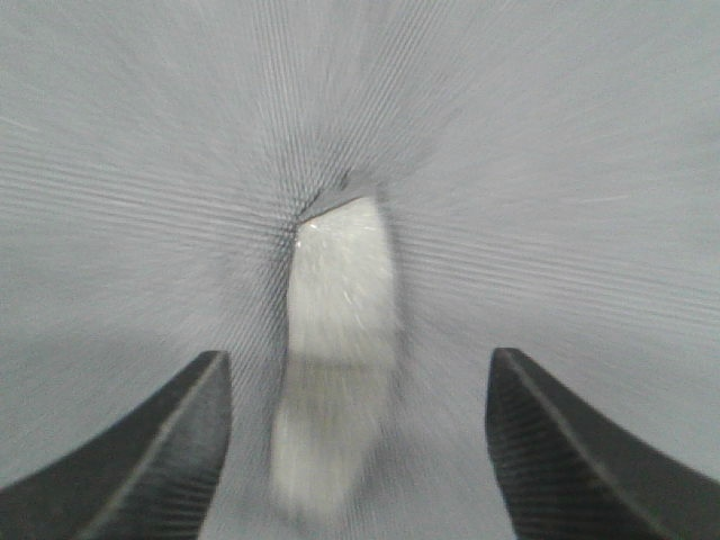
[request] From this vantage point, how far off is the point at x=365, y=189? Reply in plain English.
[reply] Maybe 18.5cm.
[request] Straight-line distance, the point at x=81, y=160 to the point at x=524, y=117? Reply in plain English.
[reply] 14.5cm or so.
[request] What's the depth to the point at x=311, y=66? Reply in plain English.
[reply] Somewhere near 18.0cm.
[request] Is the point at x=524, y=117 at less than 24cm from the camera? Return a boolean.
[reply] True
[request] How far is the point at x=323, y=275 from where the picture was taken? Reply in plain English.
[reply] 18.7cm or so.
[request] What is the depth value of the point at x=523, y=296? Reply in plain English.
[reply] Roughly 19.1cm.
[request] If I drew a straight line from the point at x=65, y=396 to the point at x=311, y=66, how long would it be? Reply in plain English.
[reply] Around 13.7cm, point to point.
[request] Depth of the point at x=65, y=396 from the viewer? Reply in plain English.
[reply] I'd estimate 18.9cm.
